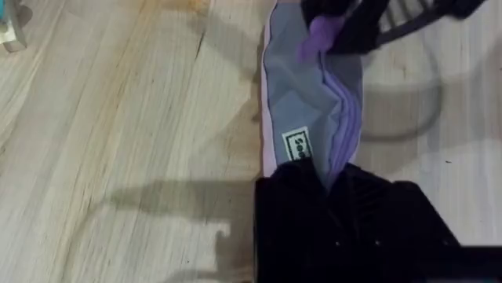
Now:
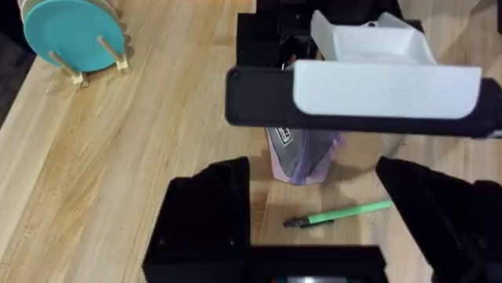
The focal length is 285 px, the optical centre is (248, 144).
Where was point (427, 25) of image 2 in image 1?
out of view
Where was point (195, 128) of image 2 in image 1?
[138, 142]
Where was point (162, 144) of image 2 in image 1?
[81, 170]
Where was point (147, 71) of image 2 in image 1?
[54, 49]
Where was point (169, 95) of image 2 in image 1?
[91, 88]
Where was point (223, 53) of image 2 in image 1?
[181, 22]
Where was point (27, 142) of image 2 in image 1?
out of view
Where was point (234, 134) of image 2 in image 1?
[201, 151]
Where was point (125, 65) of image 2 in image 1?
[12, 37]
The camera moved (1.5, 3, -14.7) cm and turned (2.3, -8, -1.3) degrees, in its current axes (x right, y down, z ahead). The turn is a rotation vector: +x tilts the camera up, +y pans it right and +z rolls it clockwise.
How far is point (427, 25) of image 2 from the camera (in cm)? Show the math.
Same point in image 1: out of view, so can't triangulate
Depth: about 44.7 cm
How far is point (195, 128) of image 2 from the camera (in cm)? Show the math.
Same point in image 1: (138, 142)
Lens distortion: small
Corrected for the turn = (138, 142) rotated by (-2.3, 8, 1.3) degrees = (182, 151)
Parallax in y = 151 - 128 = 23 px
Pixels from centre = 151 - 144 = 7 px
Depth = (focal length * move down - pixels from centre * move ahead) / parallax = (285 * 3 - 7 * (-14.7)) / 23 = (855 - (-102.9)) / 23 = 957.9 / 23 = 41.6 cm
